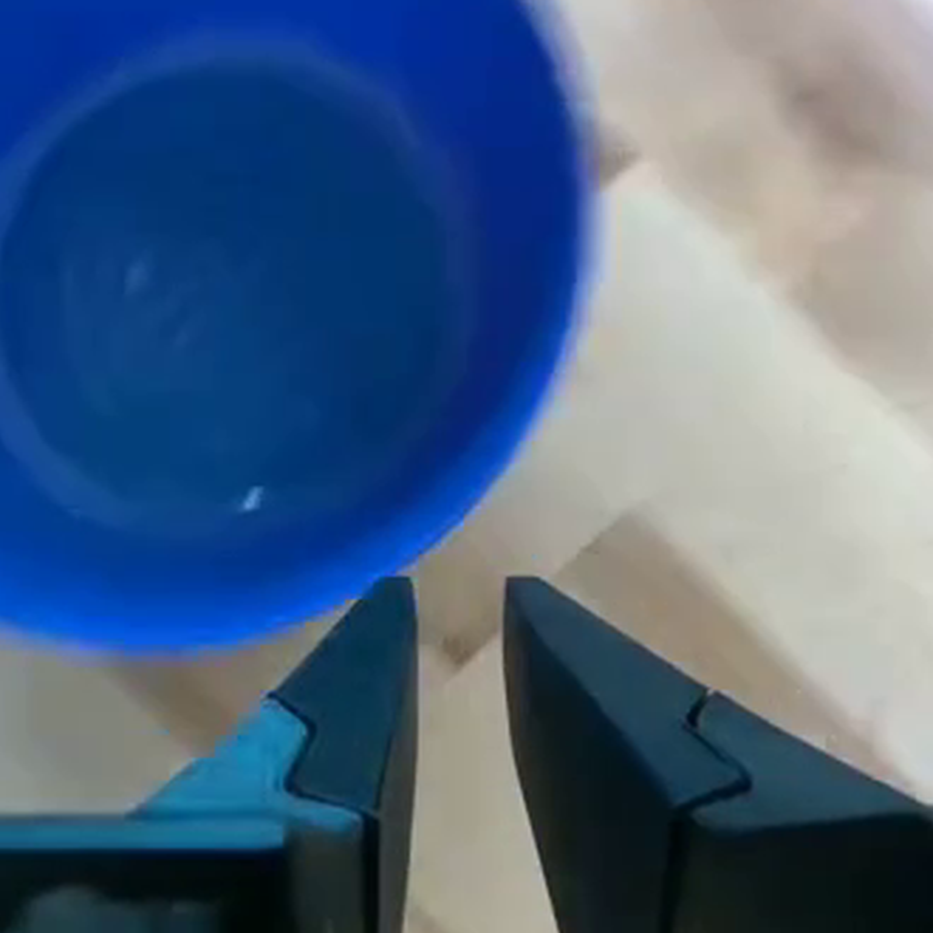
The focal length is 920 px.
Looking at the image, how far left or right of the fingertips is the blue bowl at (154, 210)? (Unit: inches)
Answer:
Left 2.0 in.
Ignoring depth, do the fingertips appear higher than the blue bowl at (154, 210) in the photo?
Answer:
No.
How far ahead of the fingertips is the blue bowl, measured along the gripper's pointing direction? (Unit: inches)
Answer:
Roughly 2.7 in.
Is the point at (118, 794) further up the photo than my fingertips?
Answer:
No.
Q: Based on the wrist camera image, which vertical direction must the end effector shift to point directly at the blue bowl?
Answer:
Up.
